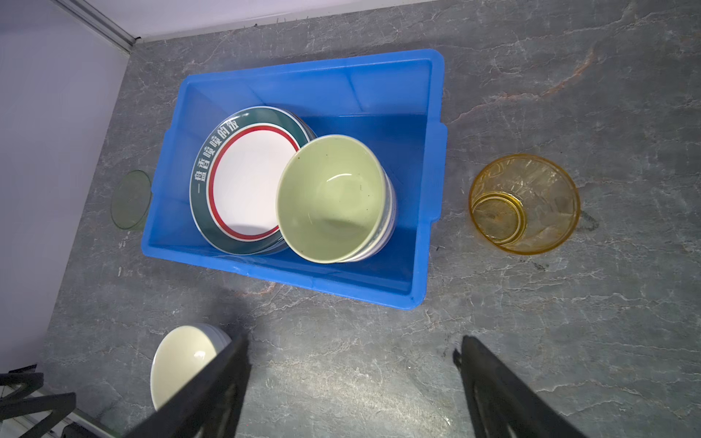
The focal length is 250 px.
Question: To move the amber cup at column 525, row 204 off the picture by the shortest route, should it be slid right or left? Format: JSON
Answer: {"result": "right"}

Question: Should the operator aim the camera further left or right to frame the amber cup at column 525, row 204 in the middle? Format: JSON
Answer: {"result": "right"}

